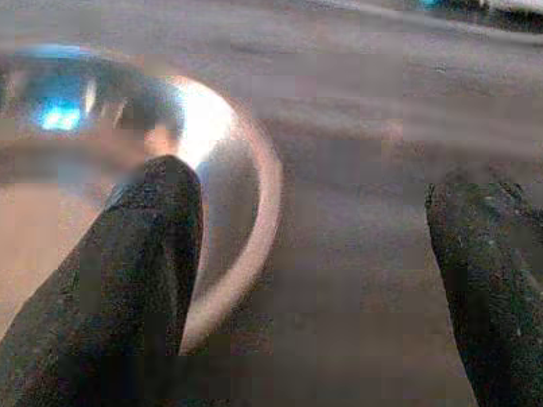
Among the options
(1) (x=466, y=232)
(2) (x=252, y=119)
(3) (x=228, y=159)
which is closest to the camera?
(1) (x=466, y=232)

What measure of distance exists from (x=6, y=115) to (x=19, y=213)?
0.137ft

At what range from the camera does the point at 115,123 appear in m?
0.189

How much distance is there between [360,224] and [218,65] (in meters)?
0.114

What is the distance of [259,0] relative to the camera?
0.319 m

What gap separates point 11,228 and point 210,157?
6.5 cm

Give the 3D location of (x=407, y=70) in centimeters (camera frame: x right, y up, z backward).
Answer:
(7.0, 6.8, -27.3)

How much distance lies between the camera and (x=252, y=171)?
16.8cm

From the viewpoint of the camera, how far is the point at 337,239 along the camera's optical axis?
0.168 metres

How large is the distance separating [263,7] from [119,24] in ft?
0.291

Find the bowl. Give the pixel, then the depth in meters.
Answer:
[4, 214], 0.172 meters

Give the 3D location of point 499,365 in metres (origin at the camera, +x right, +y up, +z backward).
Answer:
(0.029, -0.021, -0.072)

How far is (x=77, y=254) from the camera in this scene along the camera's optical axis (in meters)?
0.072

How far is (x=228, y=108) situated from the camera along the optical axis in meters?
0.189

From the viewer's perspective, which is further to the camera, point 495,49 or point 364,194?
point 495,49

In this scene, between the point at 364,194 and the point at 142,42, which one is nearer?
the point at 364,194

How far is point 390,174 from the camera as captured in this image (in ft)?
0.656

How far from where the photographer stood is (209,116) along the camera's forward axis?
0.186m
